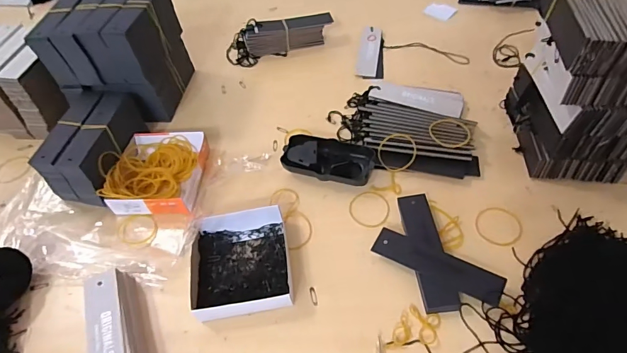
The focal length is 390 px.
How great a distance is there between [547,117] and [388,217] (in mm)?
200

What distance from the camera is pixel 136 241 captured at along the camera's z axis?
452 mm

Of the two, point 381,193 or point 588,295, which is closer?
point 588,295

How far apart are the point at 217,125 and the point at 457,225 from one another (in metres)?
0.348

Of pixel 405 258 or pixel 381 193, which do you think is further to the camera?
pixel 381 193

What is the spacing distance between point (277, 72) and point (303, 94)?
0.074m

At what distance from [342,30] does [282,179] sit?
1.101ft

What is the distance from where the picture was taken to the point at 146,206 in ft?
1.500

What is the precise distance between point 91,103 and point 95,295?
254 mm

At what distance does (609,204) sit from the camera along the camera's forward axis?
0.420 m

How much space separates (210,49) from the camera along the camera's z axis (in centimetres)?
66.8

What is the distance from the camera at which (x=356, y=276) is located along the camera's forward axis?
1.318 ft

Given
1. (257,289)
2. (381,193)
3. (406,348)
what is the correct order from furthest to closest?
(381,193)
(257,289)
(406,348)

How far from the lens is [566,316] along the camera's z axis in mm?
346

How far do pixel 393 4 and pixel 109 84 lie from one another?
50.7cm

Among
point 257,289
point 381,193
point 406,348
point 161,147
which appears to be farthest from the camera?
point 161,147

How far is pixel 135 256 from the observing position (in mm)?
432

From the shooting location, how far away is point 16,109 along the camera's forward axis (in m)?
0.525

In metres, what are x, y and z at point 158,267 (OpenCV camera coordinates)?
(-0.168, 0.099, 0.423)

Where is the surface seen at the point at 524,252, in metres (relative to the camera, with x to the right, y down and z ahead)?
(0.215, 0.077, 0.397)

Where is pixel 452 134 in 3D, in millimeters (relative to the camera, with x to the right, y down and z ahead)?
(170, -51, 475)

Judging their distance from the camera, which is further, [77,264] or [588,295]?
[77,264]

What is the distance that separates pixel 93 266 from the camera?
16.52 inches
